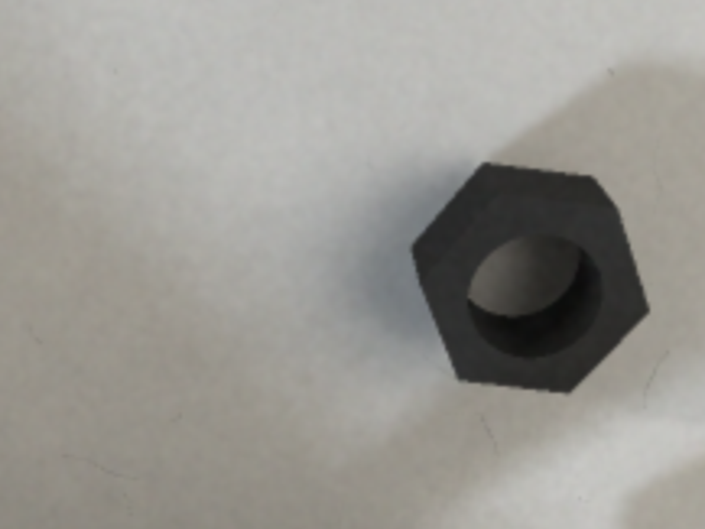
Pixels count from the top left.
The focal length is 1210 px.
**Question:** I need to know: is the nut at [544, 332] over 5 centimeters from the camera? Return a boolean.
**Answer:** True

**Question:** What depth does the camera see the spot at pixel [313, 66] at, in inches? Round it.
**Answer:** 5 inches

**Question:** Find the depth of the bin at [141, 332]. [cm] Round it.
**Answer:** 13 centimeters

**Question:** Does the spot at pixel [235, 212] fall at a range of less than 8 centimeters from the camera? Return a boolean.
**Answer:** False

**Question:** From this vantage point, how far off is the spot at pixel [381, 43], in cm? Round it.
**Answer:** 12 centimeters

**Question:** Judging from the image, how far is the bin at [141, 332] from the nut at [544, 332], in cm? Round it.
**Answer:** 4 centimeters

